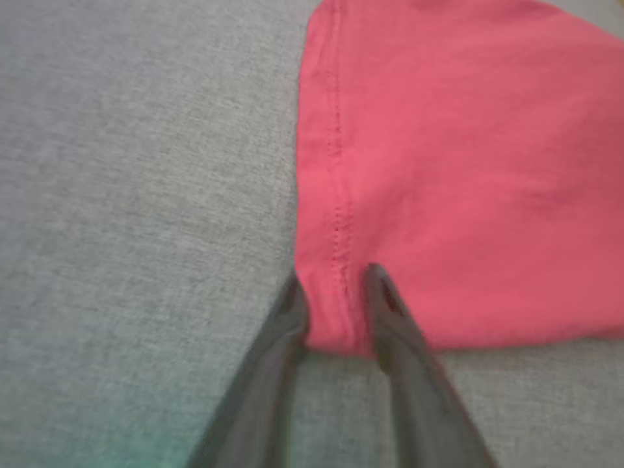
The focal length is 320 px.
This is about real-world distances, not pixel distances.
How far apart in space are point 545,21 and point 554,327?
7.36 inches

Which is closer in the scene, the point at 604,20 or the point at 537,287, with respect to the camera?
the point at 537,287

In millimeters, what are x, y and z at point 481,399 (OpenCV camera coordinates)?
(53, 52, 92)

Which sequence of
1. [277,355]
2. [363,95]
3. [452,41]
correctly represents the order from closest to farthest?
[277,355], [363,95], [452,41]

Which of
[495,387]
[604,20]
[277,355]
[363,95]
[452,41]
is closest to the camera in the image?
[277,355]

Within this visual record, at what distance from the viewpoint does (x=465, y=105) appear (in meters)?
0.144

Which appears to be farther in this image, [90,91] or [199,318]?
[90,91]

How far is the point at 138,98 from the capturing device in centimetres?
11.5

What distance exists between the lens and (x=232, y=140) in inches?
4.54

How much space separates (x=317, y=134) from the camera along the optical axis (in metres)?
0.123

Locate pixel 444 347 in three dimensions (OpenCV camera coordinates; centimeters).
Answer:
(4.2, 3.6, 9.6)

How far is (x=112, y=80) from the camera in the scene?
117 millimetres

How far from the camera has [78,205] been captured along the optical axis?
0.306 feet

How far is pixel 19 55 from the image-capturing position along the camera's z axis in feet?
0.373

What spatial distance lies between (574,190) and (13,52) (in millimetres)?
223

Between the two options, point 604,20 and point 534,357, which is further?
point 604,20

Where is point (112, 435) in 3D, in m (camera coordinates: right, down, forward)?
(-0.046, 0.046, 0.072)

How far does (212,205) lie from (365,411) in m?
0.076

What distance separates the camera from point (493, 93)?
0.149 m

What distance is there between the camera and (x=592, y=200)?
12.9 cm

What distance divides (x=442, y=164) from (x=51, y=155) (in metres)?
0.134

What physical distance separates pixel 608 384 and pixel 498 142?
10.7 centimetres

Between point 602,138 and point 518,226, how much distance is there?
73mm
